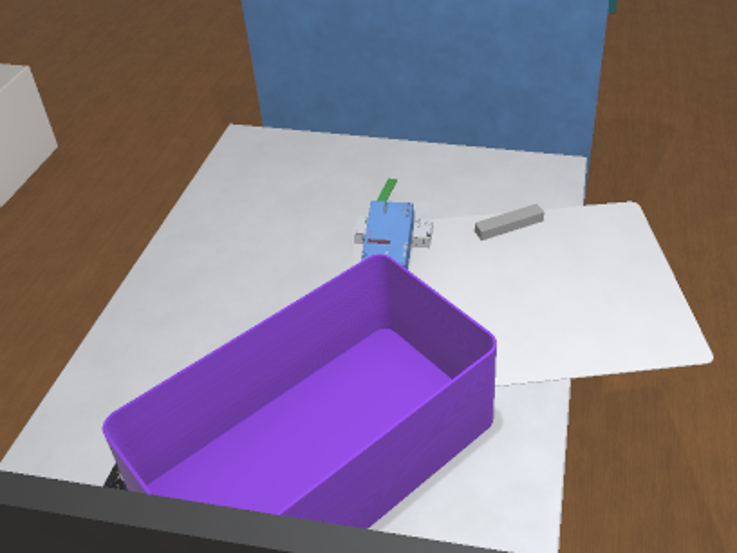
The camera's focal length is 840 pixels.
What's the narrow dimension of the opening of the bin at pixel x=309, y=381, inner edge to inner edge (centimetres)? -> 20 centimetres.
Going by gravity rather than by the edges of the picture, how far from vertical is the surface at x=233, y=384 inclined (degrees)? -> 0°.
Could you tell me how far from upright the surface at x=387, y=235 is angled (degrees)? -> 73°.
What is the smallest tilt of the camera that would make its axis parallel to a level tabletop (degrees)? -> 44°.
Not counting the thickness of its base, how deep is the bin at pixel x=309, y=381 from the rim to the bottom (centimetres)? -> 13 centimetres.
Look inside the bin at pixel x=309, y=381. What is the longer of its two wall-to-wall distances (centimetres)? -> 36 centimetres.
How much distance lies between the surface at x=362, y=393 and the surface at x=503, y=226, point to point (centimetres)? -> 34 centimetres.
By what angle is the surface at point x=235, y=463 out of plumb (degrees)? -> 90°.
